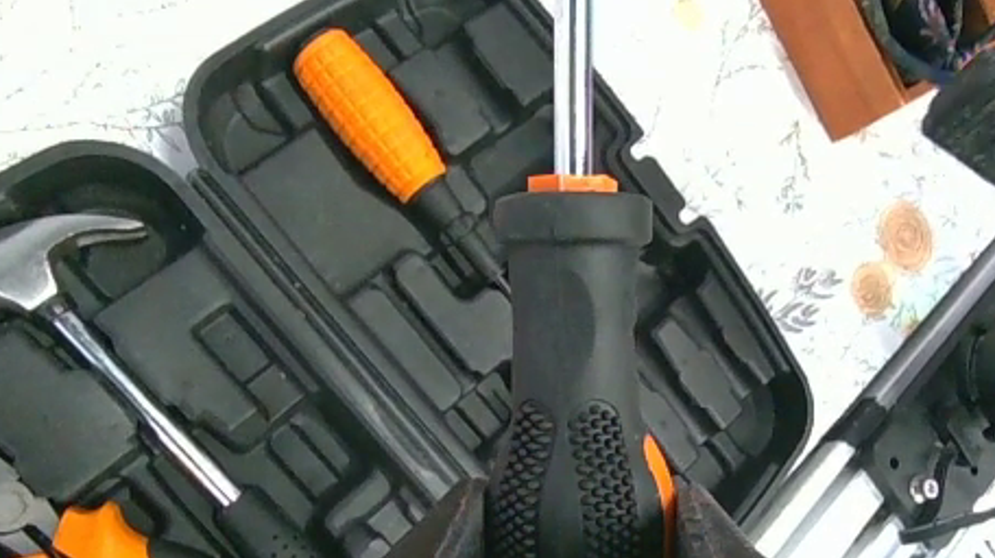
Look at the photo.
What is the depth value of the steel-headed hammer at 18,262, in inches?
Its depth is about 9.8 inches.
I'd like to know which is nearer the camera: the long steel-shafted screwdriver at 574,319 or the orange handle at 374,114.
The long steel-shafted screwdriver is the nearer one.
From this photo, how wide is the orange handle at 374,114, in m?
Somewhere near 0.027 meters.
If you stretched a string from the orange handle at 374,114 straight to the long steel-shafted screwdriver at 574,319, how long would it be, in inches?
Straight line: 8.1 inches.
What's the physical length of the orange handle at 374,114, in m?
Roughly 0.063 meters at its longest.
